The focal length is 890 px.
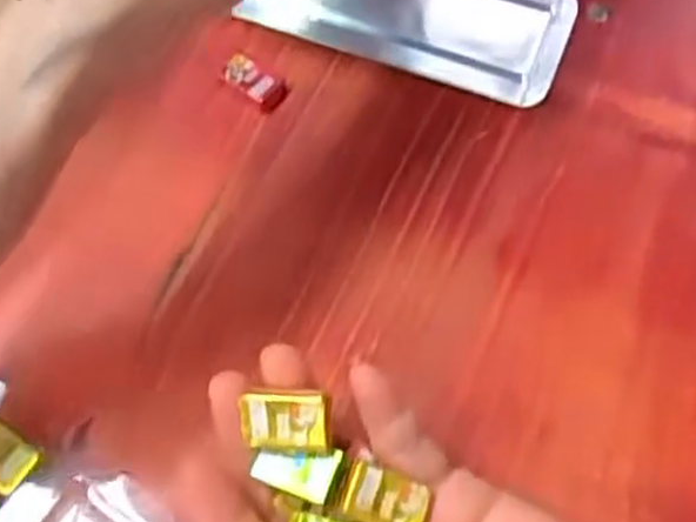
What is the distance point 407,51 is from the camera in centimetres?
36.1

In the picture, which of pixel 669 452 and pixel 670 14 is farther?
pixel 670 14

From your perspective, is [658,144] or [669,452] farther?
[658,144]

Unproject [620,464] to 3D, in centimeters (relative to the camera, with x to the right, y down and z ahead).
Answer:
(9.2, 6.9, 30.7)

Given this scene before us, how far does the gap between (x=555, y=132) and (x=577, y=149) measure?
12 millimetres

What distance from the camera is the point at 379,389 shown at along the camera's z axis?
25.8 cm

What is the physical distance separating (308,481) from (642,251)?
176mm

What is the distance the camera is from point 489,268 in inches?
13.81

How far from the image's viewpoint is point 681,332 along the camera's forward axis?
13.45 inches

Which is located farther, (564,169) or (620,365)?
(564,169)

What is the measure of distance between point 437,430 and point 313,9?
0.179 meters

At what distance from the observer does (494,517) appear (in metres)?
0.268

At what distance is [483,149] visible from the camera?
1.220 ft

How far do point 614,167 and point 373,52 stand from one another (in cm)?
10.9

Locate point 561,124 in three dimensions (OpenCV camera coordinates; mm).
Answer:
(89, -57, 376)

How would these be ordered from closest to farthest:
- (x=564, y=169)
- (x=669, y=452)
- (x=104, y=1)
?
1. (x=104, y=1)
2. (x=669, y=452)
3. (x=564, y=169)

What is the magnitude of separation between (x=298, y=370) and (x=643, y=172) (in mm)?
188

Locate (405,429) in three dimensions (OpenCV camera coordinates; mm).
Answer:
(16, 50, 263)

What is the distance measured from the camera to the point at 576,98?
1.249 ft

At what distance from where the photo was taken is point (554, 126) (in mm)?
376

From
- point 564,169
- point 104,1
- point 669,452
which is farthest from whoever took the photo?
point 564,169

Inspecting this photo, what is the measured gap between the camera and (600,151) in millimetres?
372
